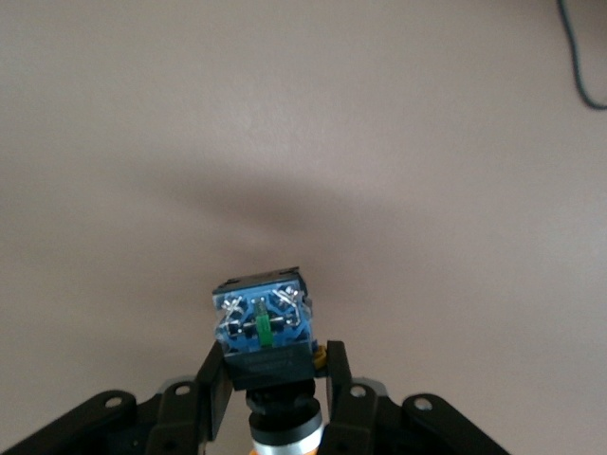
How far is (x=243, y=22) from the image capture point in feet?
1.01

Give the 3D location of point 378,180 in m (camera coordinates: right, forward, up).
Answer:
(0.067, 0.340, 0.045)

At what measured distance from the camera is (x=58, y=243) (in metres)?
0.33

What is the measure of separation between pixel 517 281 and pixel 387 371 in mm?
160

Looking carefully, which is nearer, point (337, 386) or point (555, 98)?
point (337, 386)

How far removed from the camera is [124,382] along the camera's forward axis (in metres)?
0.36

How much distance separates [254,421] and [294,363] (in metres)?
0.03

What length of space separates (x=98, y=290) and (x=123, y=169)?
0.384 feet

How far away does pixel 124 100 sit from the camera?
313 mm

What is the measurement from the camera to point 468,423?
0.10 meters

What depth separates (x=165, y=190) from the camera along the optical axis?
32.9cm

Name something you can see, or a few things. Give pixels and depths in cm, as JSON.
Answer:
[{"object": "button", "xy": [264, 332], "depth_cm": 14.0}]

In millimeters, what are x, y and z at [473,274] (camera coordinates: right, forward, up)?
(166, 362, -45)

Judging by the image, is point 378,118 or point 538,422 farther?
point 538,422

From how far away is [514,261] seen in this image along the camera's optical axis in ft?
1.19

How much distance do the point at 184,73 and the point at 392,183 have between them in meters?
0.21

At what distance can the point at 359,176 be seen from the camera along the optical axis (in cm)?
33.8
